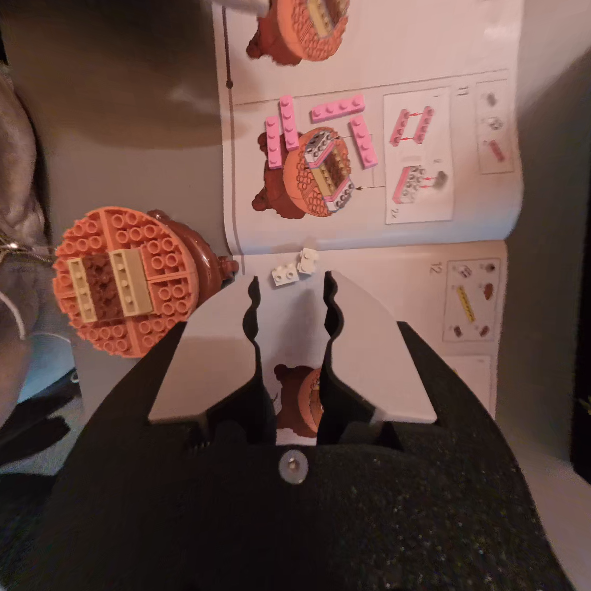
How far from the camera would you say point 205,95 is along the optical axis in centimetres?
16.4

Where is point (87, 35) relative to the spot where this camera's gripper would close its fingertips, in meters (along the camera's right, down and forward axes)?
(-0.139, -0.165, 0.024)

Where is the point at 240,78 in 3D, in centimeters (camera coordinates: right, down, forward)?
(-3.5, -13.9, 15.9)

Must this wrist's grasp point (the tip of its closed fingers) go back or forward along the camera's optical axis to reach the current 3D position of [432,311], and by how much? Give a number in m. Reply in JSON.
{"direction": "forward", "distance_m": 0.022}

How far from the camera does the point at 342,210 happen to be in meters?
0.154

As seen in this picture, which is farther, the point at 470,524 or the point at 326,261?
the point at 326,261

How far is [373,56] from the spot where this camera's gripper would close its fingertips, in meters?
0.141

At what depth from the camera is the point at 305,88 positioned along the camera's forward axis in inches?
6.11

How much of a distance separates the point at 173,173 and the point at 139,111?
0.153 ft

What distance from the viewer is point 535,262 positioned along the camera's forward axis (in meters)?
0.154

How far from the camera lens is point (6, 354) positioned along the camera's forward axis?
177 mm

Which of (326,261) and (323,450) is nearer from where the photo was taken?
(323,450)

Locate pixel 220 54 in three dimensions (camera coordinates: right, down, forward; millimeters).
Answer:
(-48, -155, 159)

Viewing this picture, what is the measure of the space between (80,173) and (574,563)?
454 mm

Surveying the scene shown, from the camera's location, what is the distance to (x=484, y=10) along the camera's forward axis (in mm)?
138

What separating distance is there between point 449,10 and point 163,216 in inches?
8.24

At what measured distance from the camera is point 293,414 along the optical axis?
0.188m

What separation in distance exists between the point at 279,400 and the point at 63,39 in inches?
11.62

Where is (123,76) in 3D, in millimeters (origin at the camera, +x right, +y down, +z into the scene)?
(-117, -149, 169)

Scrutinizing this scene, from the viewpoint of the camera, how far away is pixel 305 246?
0.167m

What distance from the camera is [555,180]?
0.479ft

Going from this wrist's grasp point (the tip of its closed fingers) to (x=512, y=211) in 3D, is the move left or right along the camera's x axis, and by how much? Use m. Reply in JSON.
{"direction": "right", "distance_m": 0.126}

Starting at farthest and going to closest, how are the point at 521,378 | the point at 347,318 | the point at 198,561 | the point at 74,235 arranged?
the point at 521,378 > the point at 74,235 > the point at 347,318 > the point at 198,561

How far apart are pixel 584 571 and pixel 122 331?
0.350m

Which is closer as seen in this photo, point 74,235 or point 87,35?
point 74,235

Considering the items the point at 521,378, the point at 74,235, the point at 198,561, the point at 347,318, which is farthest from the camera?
the point at 521,378

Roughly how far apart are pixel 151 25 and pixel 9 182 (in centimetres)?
13.8
